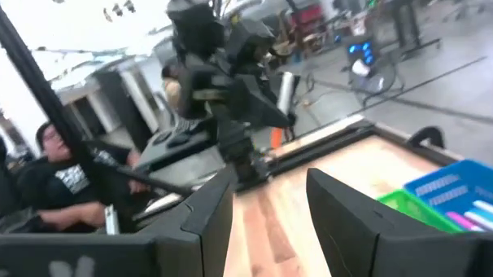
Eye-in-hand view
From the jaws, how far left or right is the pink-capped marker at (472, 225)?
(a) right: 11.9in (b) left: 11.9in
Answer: a
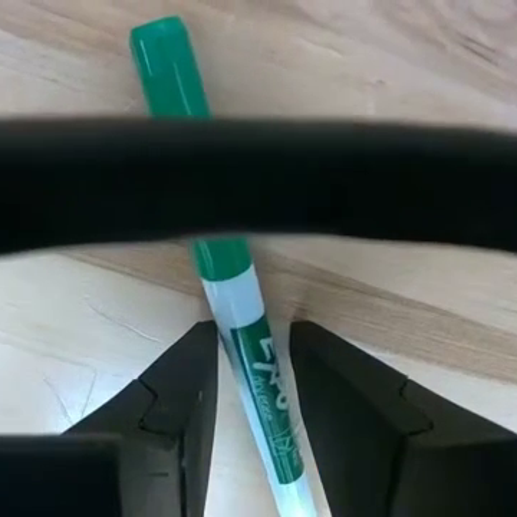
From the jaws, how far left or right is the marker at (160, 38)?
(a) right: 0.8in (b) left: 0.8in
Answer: b
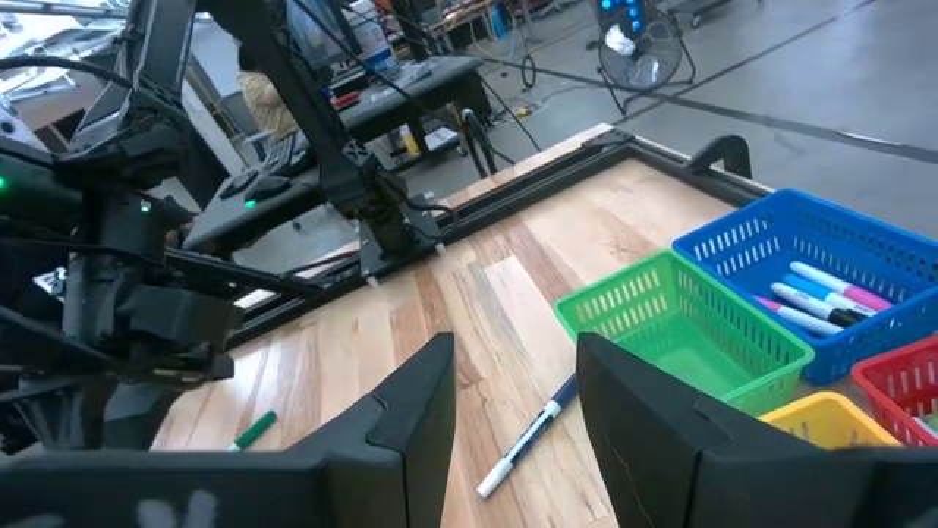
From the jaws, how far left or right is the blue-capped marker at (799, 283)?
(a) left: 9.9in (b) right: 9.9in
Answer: b
